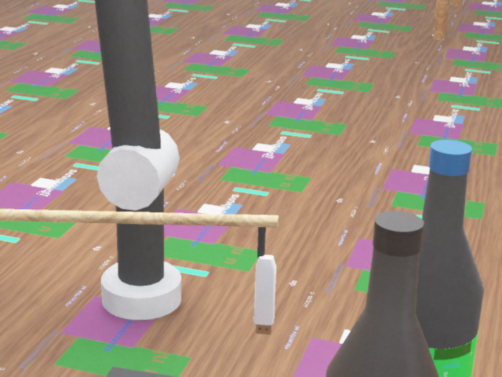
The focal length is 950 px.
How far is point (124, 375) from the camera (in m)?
0.90
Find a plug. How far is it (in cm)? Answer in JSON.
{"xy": [264, 294], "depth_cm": 49.3}
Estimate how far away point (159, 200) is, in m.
1.01
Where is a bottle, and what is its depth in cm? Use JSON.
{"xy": [448, 265], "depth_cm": 71.6}
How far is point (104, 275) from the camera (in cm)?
106.0
